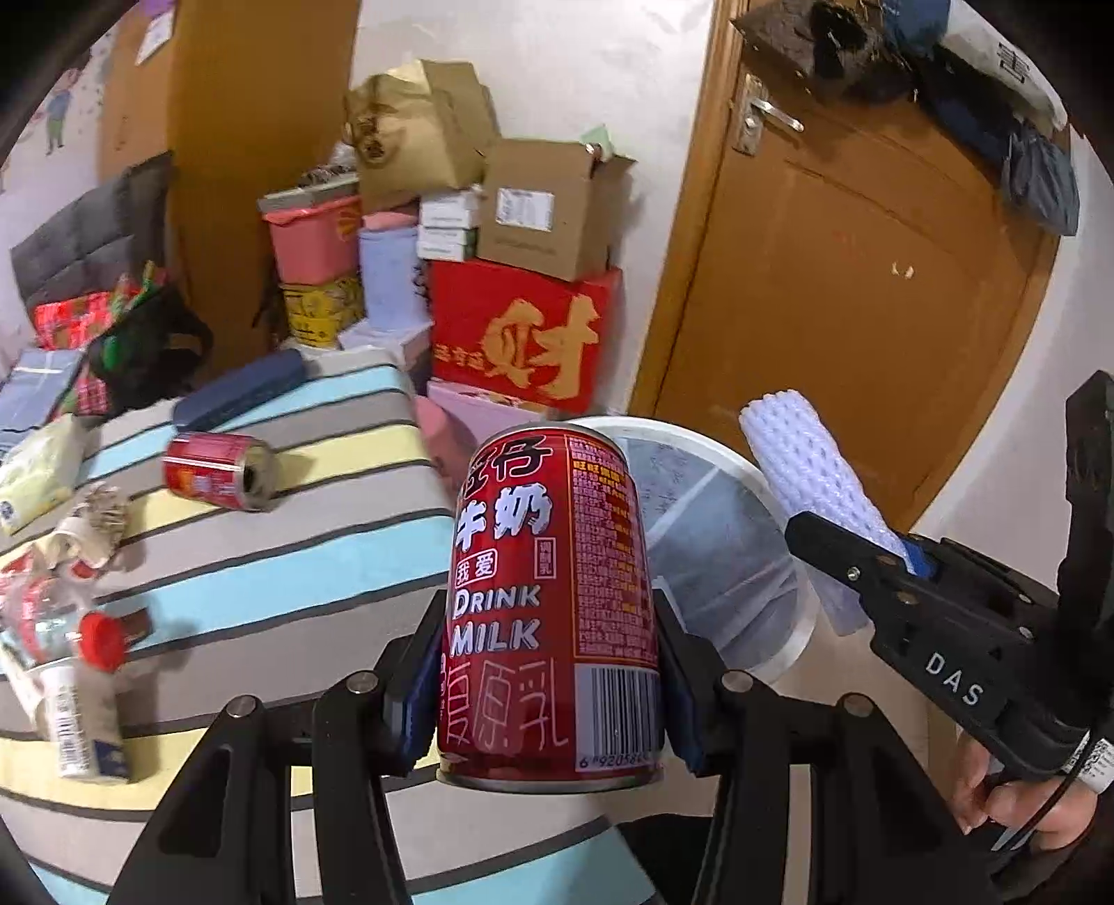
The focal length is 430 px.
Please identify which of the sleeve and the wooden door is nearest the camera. The sleeve is closest.
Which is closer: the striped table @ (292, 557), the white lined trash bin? The striped table, it seems.
